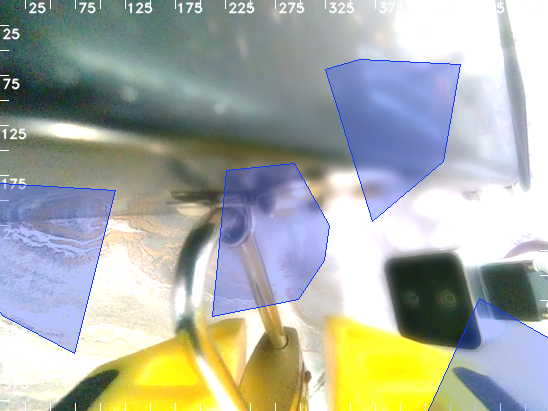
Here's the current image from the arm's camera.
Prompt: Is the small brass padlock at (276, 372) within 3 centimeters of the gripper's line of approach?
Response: yep

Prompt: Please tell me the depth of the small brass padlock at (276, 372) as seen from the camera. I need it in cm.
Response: 10 centimeters

